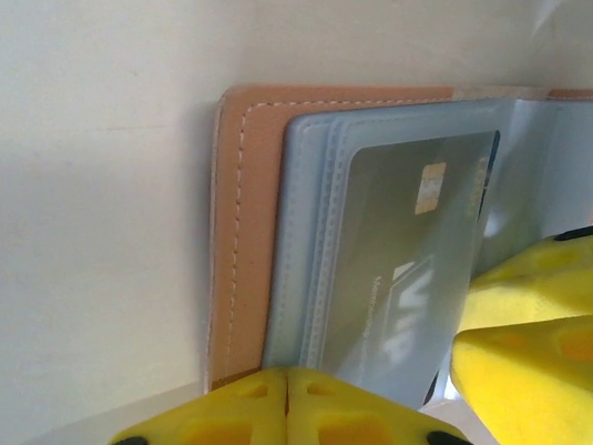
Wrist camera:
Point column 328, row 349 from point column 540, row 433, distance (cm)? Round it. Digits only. 4
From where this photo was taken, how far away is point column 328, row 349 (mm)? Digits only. 95
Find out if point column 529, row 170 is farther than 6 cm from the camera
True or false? True
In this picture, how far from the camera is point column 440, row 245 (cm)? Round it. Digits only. 11
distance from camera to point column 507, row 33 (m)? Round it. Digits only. 0.11
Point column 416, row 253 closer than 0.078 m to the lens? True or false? False
